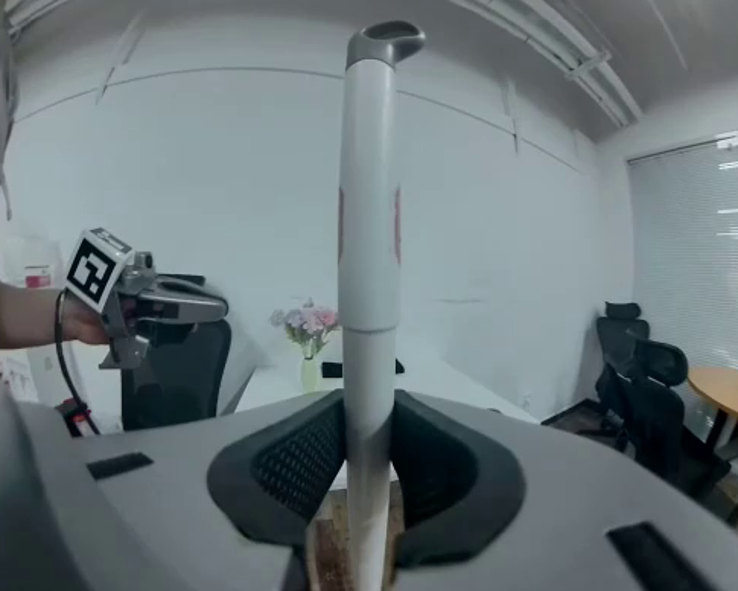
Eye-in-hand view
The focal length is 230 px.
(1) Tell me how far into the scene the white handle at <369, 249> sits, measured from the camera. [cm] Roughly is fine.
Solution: 8 cm
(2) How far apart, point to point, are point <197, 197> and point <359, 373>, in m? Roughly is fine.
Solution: 1.00 m
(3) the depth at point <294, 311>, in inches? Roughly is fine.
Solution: 28 in
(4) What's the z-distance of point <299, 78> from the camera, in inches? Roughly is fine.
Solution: 29 in
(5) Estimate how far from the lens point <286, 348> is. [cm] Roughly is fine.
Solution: 90 cm
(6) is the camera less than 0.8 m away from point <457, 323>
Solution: no
